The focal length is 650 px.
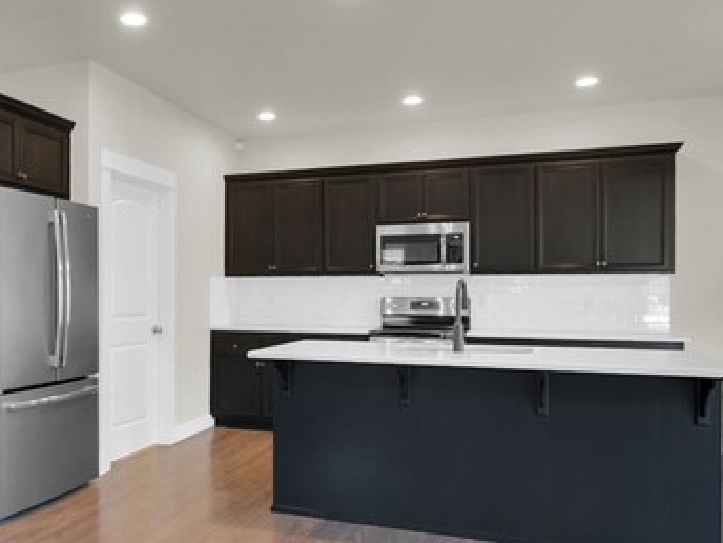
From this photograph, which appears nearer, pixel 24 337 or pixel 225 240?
pixel 24 337

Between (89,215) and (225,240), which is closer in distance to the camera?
(89,215)

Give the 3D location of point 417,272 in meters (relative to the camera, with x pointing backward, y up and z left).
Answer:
(-6.21, -0.01, -0.47)

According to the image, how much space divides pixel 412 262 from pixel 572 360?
2.85 metres

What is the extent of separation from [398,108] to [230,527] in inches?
156

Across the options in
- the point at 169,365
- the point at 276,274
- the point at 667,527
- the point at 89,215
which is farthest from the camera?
the point at 276,274

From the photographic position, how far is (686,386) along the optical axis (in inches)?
135

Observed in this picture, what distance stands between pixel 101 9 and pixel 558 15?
2.66 metres

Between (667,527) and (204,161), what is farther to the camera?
(204,161)

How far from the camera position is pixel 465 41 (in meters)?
4.47

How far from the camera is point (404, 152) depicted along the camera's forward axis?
6656 millimetres

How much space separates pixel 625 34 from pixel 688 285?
2.44m

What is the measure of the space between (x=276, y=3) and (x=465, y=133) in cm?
318

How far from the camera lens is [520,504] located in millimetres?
3560

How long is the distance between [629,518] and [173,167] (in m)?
4.16

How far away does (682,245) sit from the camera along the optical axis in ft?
19.9

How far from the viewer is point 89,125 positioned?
4.38m

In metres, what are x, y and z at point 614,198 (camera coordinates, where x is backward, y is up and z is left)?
(-5.87, 0.59, -2.01)

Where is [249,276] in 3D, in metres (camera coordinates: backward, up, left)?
(-6.61, -0.05, 1.17)

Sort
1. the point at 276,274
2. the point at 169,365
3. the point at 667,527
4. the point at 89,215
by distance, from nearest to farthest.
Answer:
the point at 667,527
the point at 89,215
the point at 169,365
the point at 276,274

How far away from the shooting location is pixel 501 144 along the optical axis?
6.45 meters

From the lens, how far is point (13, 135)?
3765mm

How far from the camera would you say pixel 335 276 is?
260 inches
